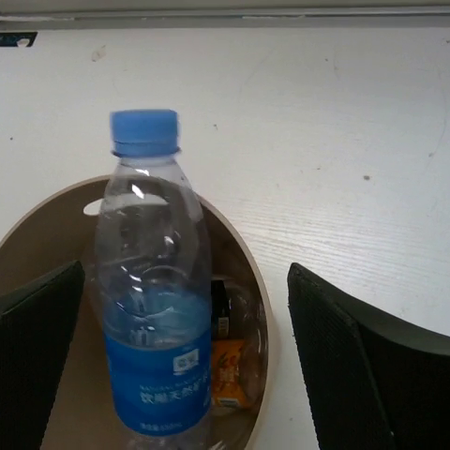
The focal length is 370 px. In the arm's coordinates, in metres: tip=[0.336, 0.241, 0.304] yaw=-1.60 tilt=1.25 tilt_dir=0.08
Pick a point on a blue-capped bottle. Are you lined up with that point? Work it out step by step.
Blue-capped bottle: at (153, 309)
Going straight down, the gripper lands at: (270, 329)
Gap right in the image ≈ -0.029 m
Gap up in the image ≈ -0.010 m (measured in the arm's xy plane; from this camera angle, the point appears above the landing spot)
Image right, in the arm's axes = (cos(yaw), sin(yaw)) = (cos(-1.60), sin(-1.60)) = (-0.029, -1.000)
Image up, in the arm's axes = (-sin(yaw), cos(yaw)) = (1.000, -0.029)
Move = gap right × image right + gap up × image up = -0.029 × (-0.029, -1.000) + (-0.010) × (1.000, -0.029) = (-0.009, 0.029) m
Goal = tip + move = (0.336, 0.241) + (-0.009, 0.029) = (0.327, 0.270) m
Distance to move = √((-0.009)² + 0.029²) = 0.030 m
Lined up (within 0.02 m)? 0.030 ≥ 0.02, so no
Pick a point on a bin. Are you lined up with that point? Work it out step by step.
Bin: at (40, 248)
Going straight down, the gripper lands at: (270, 329)
Gap right in the image ≈ -0.130 m
Gap up in the image ≈ 0.039 m
Image right, in the arm's axes = (cos(yaw), sin(yaw)) = (cos(-1.60), sin(-1.60)) = (-0.029, -1.000)
Image up, in the arm's axes = (-sin(yaw), cos(yaw)) = (1.000, -0.029)
Move = gap right × image right + gap up × image up = -0.130 × (-0.029, -1.000) + 0.039 × (1.000, -0.029) = (0.043, 0.129) m
Goal = tip + move = (0.336, 0.241) + (0.043, 0.129) = (0.379, 0.370) m
Distance to move = √(0.043² + 0.129²) = 0.136 m
Lined up (within 0.02 m)? 0.136 ≥ 0.02, so no
